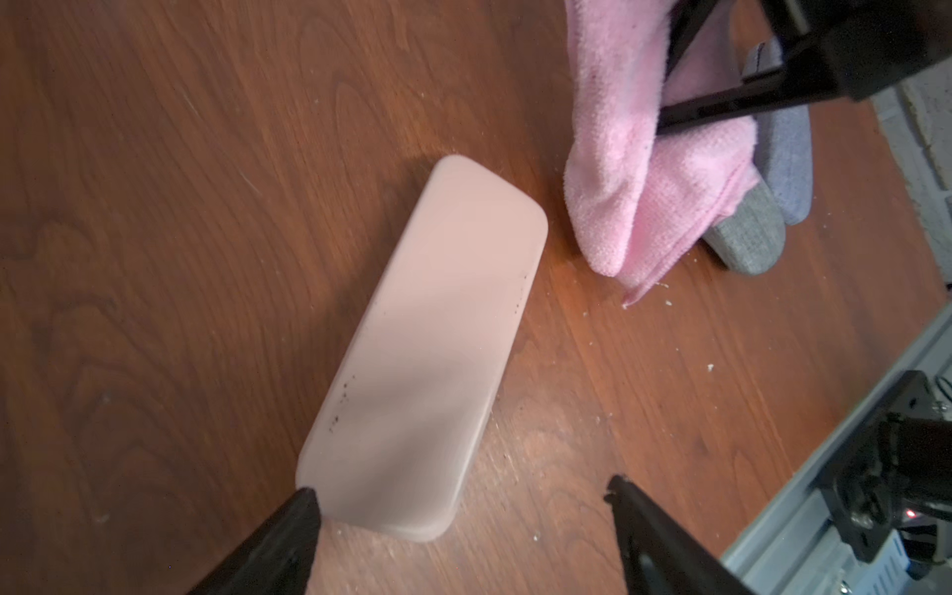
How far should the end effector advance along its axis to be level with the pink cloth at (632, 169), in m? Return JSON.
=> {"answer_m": 0.095}
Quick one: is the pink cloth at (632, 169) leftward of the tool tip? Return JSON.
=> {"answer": false}
